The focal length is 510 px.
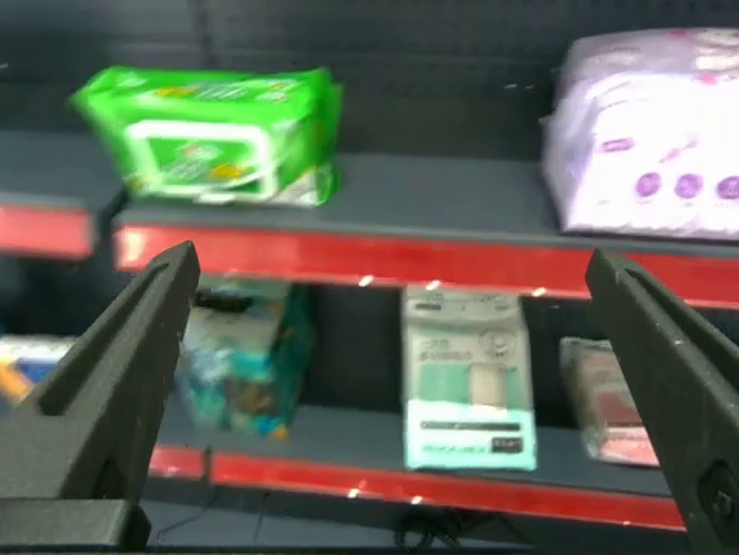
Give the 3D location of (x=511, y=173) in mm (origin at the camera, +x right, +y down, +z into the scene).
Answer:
(140, -102, 502)

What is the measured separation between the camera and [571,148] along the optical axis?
16.03 inches

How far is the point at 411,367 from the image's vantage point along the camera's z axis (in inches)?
27.58

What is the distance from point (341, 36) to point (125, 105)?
30.4 centimetres

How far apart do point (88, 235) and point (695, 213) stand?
0.496 m

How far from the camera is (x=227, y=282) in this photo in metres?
0.669

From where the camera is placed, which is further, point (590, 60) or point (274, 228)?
point (590, 60)

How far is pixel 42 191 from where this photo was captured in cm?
43.8

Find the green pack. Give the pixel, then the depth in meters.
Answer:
(208, 131), 0.394 meters

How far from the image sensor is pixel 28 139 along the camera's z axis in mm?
526

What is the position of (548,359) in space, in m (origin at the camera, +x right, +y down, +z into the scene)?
(0.287, 0.132, 0.813)

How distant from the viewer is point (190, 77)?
42.8 centimetres

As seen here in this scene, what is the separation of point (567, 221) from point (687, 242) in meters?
0.097

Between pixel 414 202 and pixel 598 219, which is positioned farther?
pixel 414 202

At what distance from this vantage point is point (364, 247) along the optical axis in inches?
16.64

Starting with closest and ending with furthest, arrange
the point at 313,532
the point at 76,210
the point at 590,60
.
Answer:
the point at 76,210 < the point at 590,60 < the point at 313,532

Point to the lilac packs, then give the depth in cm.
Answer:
(699, 139), 37.3 cm

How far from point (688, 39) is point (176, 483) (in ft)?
3.487

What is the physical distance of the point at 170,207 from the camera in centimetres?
44.2
